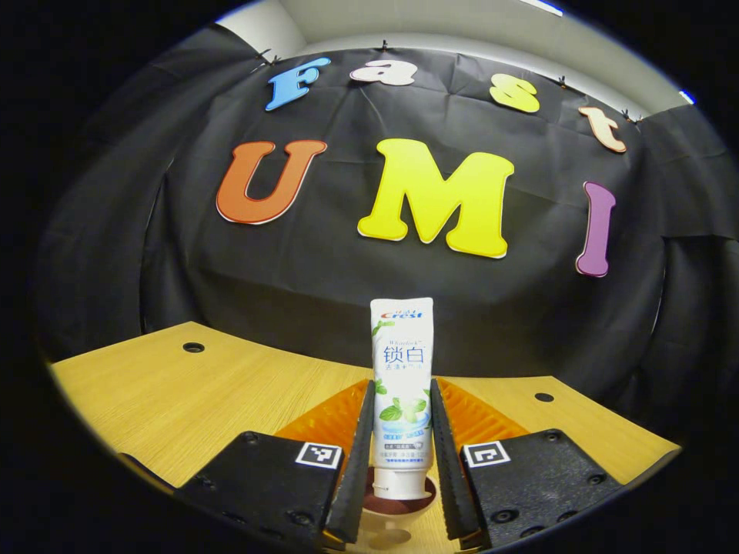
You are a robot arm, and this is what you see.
Input: the depth at the toothpaste at x=401, y=392, in cm?
Output: 11.7
Input: From the camera's point of view, is pixel x=252, y=165 more than 80cm away? (Y/N)
Output: N
Input: Straight-line distance, the toothpaste at x=401, y=392 to pixel x=349, y=272, in cm?
Output: 45.1
